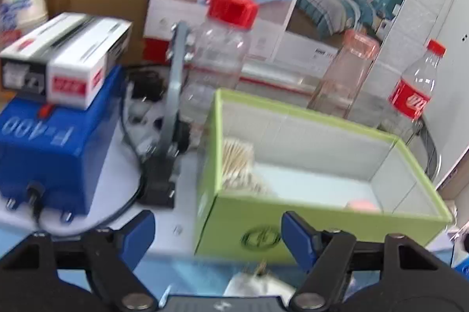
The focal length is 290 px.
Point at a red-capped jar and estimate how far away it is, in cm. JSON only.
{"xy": [223, 39], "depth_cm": 31.2}
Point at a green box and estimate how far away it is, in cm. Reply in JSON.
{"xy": [338, 155], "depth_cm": 38.6}
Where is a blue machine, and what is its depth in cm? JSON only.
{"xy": [55, 152], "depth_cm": 20.0}
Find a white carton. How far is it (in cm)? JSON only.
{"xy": [62, 64], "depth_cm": 21.3}
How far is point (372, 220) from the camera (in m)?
0.23
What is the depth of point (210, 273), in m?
0.26
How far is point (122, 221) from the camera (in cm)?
25.7
